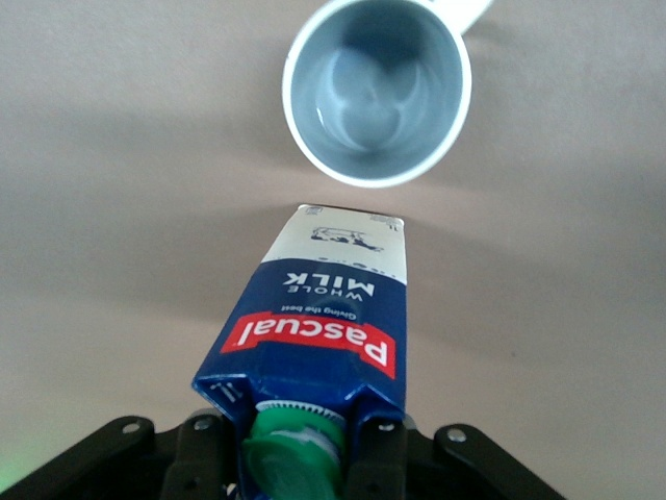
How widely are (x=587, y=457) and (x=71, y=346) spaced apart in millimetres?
471

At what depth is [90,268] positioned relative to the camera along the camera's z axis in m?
0.326

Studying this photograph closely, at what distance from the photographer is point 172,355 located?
1.151 feet

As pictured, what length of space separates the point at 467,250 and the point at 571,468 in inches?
9.35

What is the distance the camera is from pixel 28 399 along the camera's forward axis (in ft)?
1.254

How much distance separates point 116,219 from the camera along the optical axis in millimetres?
309

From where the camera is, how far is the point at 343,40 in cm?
23.6

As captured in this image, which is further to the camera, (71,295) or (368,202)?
(71,295)

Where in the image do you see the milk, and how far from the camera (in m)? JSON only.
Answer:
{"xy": [317, 333], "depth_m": 0.126}

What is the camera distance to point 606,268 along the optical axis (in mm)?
294

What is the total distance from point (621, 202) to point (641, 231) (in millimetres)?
28

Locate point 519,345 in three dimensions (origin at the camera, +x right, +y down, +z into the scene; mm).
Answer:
(147, 73, 322)

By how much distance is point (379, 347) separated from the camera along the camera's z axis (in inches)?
4.94

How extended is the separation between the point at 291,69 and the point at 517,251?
0.689ft

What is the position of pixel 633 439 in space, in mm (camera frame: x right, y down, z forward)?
(257, 159, 346)

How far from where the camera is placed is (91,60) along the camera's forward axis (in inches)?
10.60

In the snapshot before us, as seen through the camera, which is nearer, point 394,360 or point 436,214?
point 394,360
